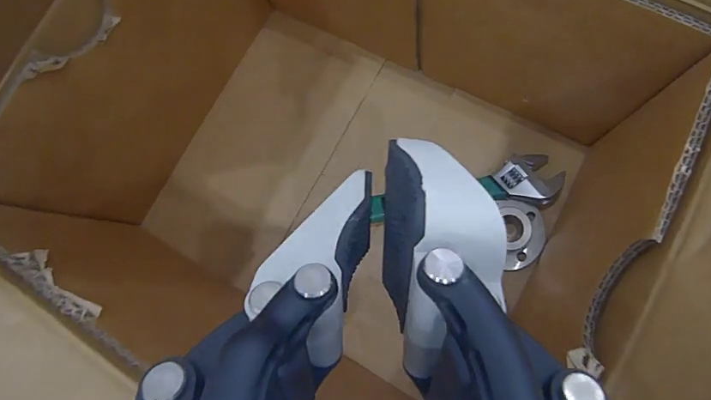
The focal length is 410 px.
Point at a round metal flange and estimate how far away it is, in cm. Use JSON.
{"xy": [524, 226], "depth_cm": 28.5}
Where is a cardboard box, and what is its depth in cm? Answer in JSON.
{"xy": [128, 49], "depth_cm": 25.3}
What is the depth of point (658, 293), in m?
0.138
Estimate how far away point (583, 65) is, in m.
0.223
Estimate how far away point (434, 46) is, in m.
0.281
